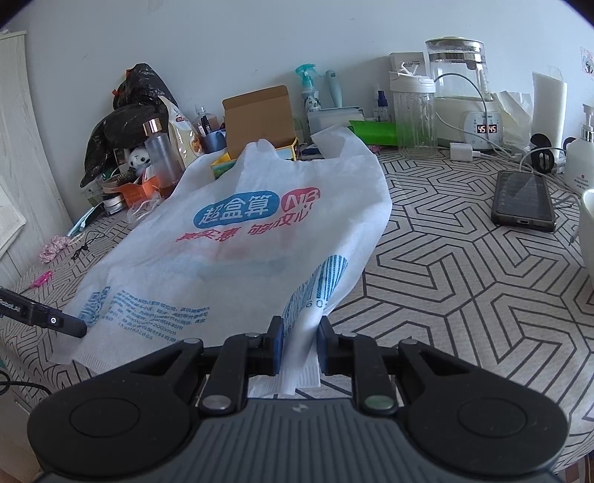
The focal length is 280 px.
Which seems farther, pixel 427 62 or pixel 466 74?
pixel 427 62

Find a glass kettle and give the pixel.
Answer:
[459, 86]

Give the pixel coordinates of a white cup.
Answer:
[587, 230]

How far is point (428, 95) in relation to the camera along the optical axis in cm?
37.8

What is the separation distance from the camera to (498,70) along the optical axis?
1.484 ft

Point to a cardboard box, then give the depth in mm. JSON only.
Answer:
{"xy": [260, 119], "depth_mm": 556}

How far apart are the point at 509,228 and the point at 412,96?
0.938ft

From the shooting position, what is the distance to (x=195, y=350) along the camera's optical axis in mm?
81

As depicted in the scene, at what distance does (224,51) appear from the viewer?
55.7cm

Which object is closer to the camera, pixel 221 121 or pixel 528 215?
pixel 528 215

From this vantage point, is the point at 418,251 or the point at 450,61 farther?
the point at 450,61

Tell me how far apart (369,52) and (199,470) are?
2.408 ft

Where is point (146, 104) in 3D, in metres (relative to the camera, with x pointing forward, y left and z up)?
(0.570, 0.411, 0.405)

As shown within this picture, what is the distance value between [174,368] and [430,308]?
0.179 metres

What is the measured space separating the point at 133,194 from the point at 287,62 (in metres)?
0.492

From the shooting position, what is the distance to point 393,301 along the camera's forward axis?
8.02 inches

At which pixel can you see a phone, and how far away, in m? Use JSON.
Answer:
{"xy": [524, 201], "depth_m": 0.251}

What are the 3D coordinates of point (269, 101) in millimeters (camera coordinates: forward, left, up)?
(550, 71, 350)

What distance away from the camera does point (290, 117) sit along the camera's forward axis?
54.7 cm

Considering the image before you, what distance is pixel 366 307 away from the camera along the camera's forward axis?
0.673 feet

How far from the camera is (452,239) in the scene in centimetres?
24.8
